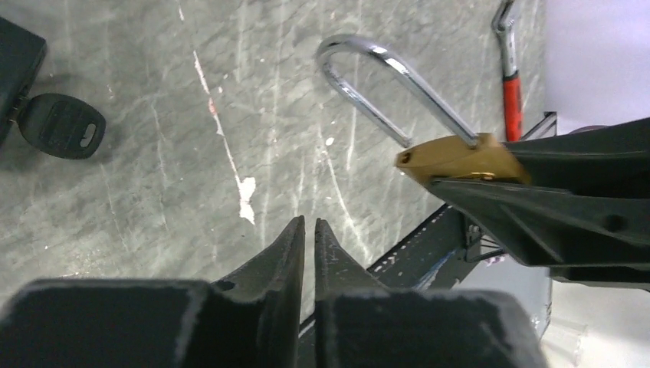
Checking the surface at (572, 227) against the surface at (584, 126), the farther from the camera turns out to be the surface at (584, 126).
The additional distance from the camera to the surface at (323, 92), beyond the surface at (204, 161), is 0.054 m.
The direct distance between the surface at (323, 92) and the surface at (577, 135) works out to 0.165 m.
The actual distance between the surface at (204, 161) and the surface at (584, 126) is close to 0.704 m.
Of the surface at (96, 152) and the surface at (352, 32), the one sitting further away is the surface at (352, 32).
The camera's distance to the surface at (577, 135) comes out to 0.162 m.
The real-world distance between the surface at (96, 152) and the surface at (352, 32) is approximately 0.201 m.
